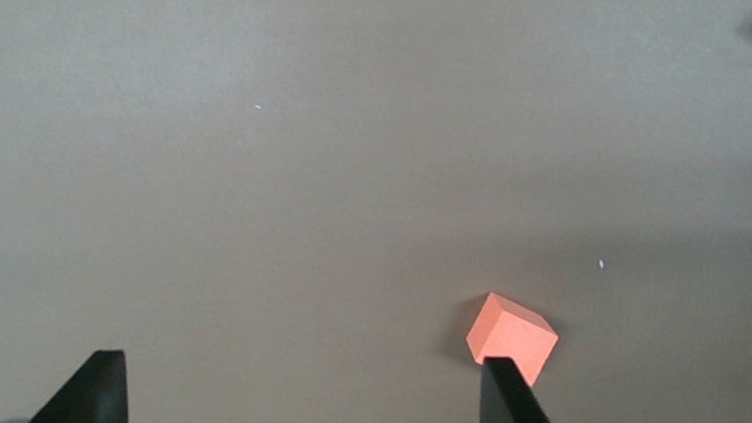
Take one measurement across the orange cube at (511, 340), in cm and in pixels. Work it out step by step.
Actual size ~ 7.8 cm
Edges: (475, 322), (546, 357)
Apparent size = sqrt((546 - 475)**2 + (357 - 322)**2) = 79 px
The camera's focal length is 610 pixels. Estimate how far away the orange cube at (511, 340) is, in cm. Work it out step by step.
Distance = focal length * actual size / apparent size = 610 * 7.8 / 79 = 60.2 cm
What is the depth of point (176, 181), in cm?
65.0
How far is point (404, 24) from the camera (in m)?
0.626
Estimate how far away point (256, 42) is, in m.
0.633
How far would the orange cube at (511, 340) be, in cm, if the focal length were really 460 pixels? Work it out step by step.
Distance = focal length * actual size / apparent size = 460 * 7.8 / 79 = 45.4 cm
